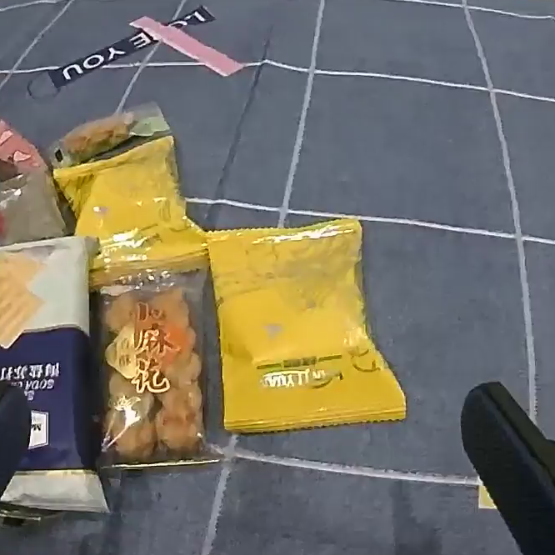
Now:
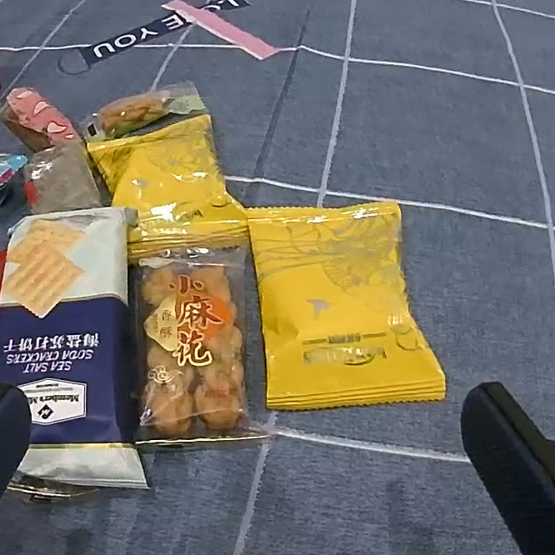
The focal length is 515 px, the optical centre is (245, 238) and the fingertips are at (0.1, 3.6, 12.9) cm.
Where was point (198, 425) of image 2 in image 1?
[160, 450]
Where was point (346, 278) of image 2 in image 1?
[301, 301]
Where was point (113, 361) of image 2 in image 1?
[73, 390]
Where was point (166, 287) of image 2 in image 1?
[125, 315]
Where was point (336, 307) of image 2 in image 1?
[291, 331]
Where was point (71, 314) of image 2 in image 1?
[33, 345]
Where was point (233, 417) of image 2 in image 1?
[192, 442]
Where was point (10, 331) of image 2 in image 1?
out of view
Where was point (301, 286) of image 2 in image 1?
[257, 310]
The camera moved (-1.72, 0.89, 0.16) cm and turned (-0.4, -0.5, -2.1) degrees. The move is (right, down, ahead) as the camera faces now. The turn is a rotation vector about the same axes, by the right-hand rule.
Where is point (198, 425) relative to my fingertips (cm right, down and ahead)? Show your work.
Match in image 1: (160, 450)
Lens distortion: too large to triangulate
Depth: about 18.3 cm
Right of the camera: about -1.8 cm
Down from the camera: about 7.0 cm
Offset = (right, down, depth) - fingertips = (-1.8, 7.0, 18.3) - (0.1, 3.6, 12.9) = (-1.9, 3.4, 5.4) cm
Between the fingers? no
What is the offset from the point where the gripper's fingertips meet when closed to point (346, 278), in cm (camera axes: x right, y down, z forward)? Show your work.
Match in image 1: (301, 301)
Lens distortion: small
Corrected for the turn = (301, 301) rotated by (0.4, 0.5, 2.1) degrees = (303, 300)
Shift in x = 303 - 346 = -43 px
Pixels from centre = 303 - 245 = 58 px
Depth = (focal length * move right - pixels from centre * move ahead) / shift = (515 * (-1.72) - 58 * 0.16) / (-43) = (-885.8 - 9.28) / (-43) = -895.08 / (-43) = 20.8 cm
Right of the camera = (x - centre x) * depth / focal length = (346 - 245) * 20.8 / 515 = 4.1 cm
Down from the camera = (y - centre y) * depth / focal length = (278 - 238) * 20.8 / 515 = 1.6 cm
Offset = (right, down, depth) - fingertips = (4.1, 1.6, 20.8) - (0.1, 3.6, 12.9) = (4.0, -2.0, 7.9) cm
Between the fingers? no
